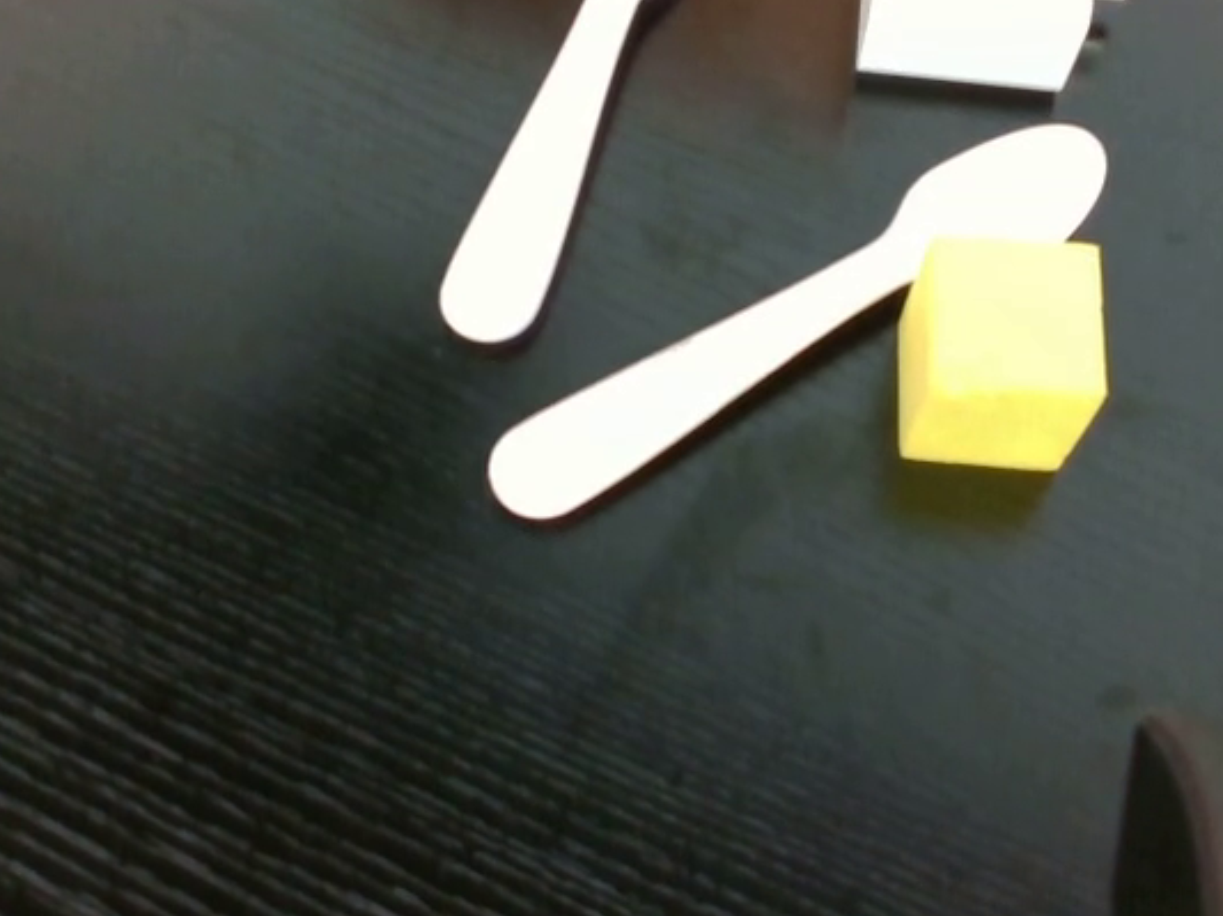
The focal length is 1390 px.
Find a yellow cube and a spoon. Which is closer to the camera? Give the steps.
Yellow cube: at (1006, 384), depth ≈ 27.4 cm
Spoon: at (1026, 184), depth ≈ 33.5 cm
Depths: 27.4 < 33.5
Closer: yellow cube
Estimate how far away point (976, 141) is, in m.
0.34
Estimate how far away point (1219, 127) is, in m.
0.35
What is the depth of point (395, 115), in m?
0.34
